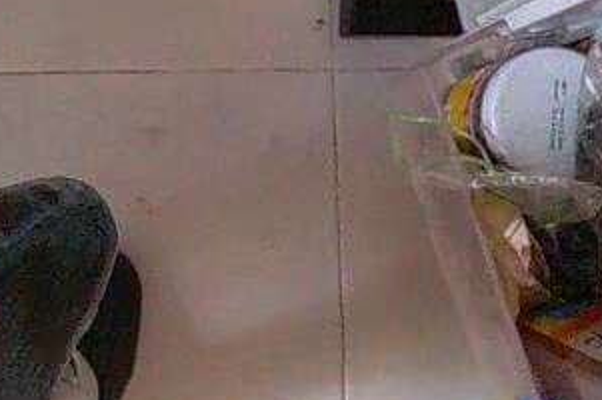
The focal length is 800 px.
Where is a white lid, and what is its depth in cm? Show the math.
Pixel: (527, 115)
Edge pixels: (524, 173), (535, 50)
Size in the image = sqrt((535 - 524)^2 + (173 - 50)^2) = 123 px
Actual size ≈ 6.0 cm
Depth = focal length * actual size / size in the image = 800 * 6.0 / 123 = 39.0 cm
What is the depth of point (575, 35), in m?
0.411
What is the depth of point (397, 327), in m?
0.642
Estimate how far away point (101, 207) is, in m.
0.103
